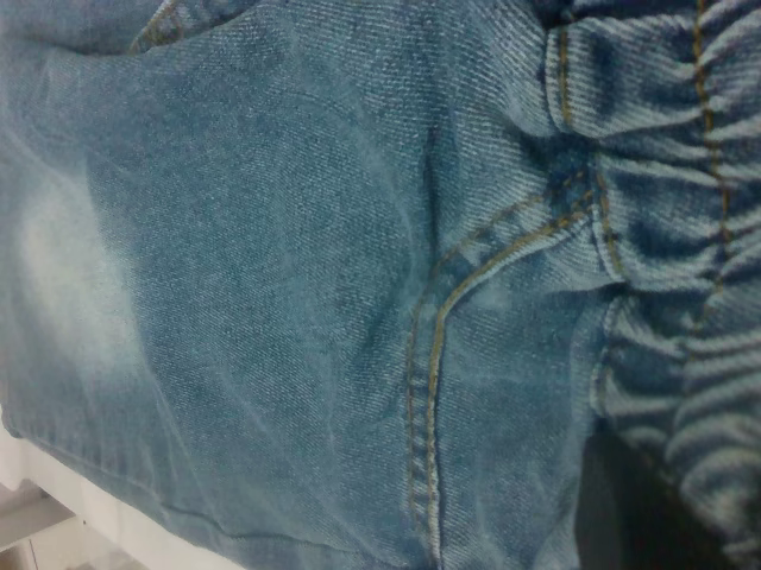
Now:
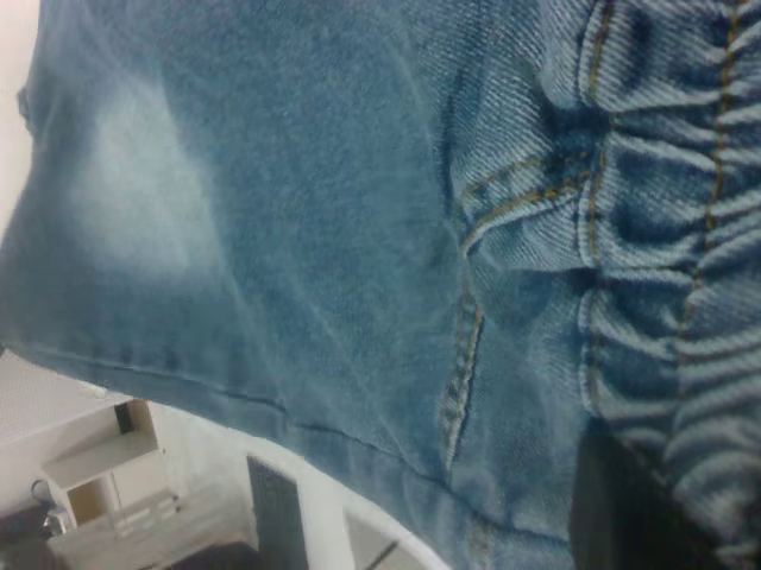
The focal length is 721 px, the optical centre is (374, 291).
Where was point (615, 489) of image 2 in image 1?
on the gripper
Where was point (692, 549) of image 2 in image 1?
on the gripper
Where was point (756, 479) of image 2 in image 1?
on the gripper
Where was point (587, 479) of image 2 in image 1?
on the gripper
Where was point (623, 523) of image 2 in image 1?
on the gripper
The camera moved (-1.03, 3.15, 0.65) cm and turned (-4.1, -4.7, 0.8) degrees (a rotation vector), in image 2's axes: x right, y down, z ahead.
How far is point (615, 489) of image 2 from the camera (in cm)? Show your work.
In image 1: it moves with the camera, so can't triangulate
Depth ≈ 10.3 cm
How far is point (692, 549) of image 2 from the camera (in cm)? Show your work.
In image 1: it moves with the camera, so can't triangulate
Depth ≈ 8.8 cm
